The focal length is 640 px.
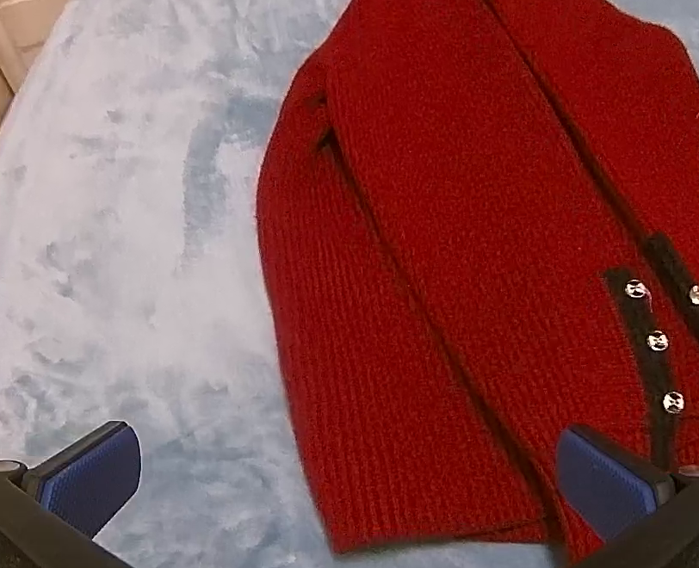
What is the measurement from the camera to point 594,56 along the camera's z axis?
460 millimetres

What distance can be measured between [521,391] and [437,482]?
0.06 metres

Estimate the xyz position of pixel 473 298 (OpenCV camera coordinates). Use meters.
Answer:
(0.069, 0.008, 0.351)

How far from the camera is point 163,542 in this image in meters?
0.32

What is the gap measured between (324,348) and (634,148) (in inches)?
9.87

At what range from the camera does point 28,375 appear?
1.243 ft

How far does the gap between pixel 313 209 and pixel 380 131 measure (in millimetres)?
73

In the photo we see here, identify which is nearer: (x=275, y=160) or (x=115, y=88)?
(x=275, y=160)

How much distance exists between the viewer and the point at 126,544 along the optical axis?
31.5 cm

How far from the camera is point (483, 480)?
30.7cm

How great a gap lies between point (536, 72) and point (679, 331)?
227 millimetres

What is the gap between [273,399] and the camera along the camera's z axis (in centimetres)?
35.9

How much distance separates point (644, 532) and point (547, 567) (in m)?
0.25

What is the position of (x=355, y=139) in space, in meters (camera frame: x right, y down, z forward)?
(0.004, -0.098, 0.428)

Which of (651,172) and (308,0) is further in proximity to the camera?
(308,0)

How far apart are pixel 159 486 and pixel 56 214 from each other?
0.24m

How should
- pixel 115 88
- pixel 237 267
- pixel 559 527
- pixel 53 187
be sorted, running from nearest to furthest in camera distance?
pixel 559 527, pixel 237 267, pixel 53 187, pixel 115 88

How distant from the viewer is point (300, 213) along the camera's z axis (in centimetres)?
41.3

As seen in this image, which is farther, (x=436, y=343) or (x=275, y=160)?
(x=275, y=160)

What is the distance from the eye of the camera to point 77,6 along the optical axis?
661 millimetres

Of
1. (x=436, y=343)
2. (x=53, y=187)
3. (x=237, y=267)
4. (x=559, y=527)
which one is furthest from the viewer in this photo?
(x=53, y=187)

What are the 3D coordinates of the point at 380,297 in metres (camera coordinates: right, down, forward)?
(0.018, 0.008, 0.370)

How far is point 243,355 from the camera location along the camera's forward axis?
0.38m
